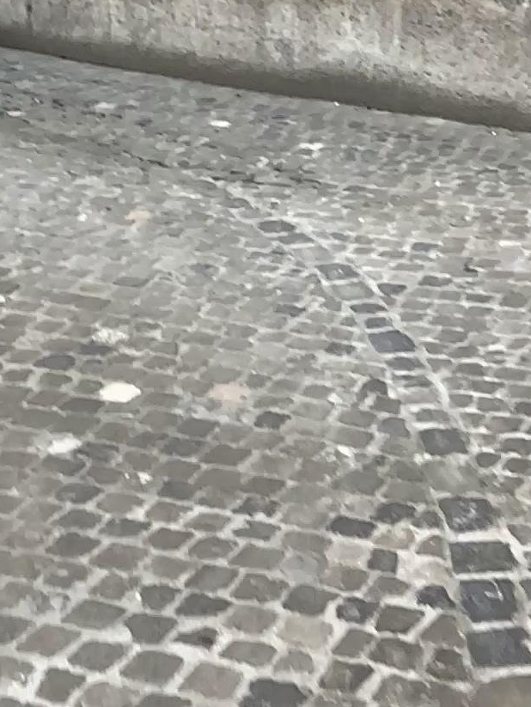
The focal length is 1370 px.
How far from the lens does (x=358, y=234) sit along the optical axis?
4701 millimetres

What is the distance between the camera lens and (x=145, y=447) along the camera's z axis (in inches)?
127

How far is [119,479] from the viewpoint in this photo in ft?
10.1

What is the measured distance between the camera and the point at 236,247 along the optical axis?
458cm

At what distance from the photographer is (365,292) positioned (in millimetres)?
4173

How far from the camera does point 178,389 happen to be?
11.6 feet

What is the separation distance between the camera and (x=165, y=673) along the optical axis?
237cm

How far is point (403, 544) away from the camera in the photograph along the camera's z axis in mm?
2767
